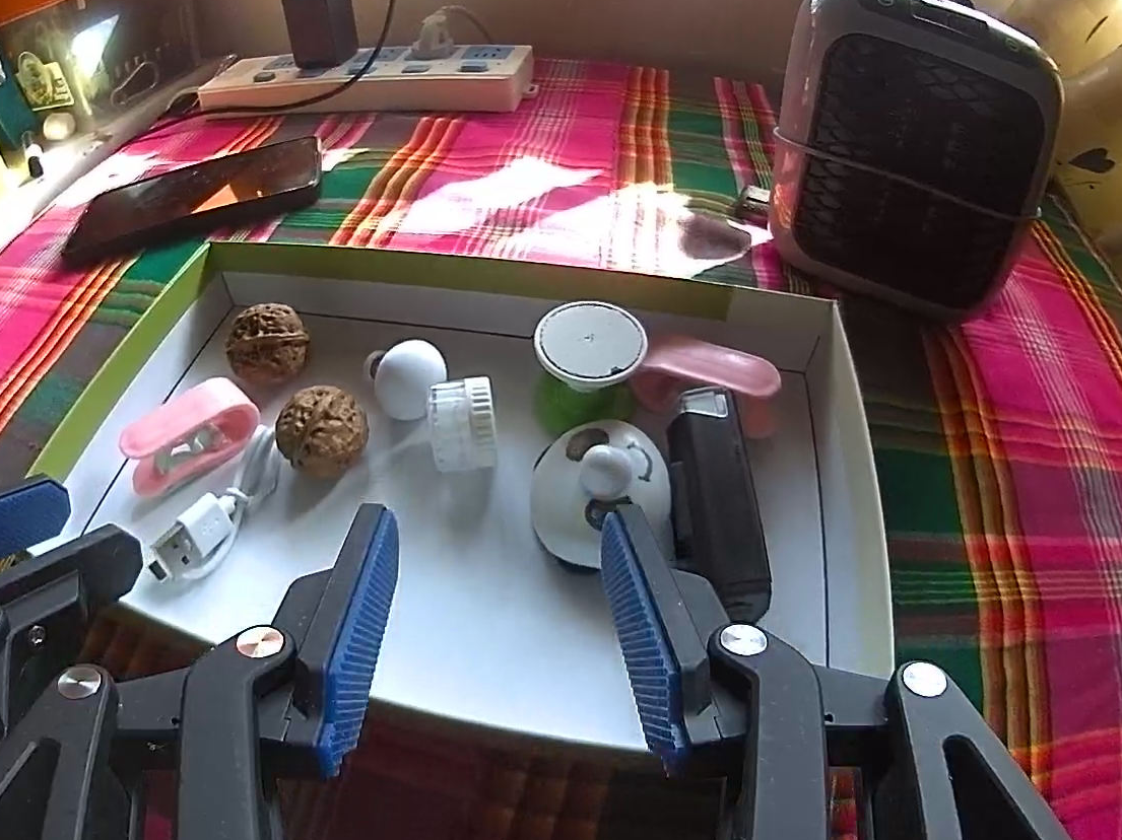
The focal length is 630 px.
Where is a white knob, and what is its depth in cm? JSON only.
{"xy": [410, 375], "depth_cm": 19.2}
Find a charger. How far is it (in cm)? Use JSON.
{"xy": [321, 24], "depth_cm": 38.7}
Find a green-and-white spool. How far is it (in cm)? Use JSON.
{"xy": [588, 360], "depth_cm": 17.9}
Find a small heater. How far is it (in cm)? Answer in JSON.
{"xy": [911, 142], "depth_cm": 18.4}
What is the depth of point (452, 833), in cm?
11.9
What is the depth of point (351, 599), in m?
0.09
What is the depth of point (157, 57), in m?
0.51
